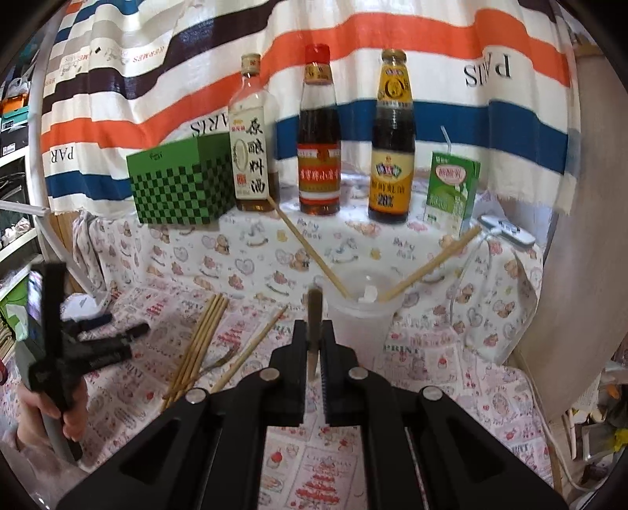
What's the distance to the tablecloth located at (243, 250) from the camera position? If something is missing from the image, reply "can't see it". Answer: 14 inches.
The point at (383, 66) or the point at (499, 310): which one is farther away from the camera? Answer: The point at (499, 310).
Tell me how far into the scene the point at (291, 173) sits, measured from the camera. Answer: 14 inches.
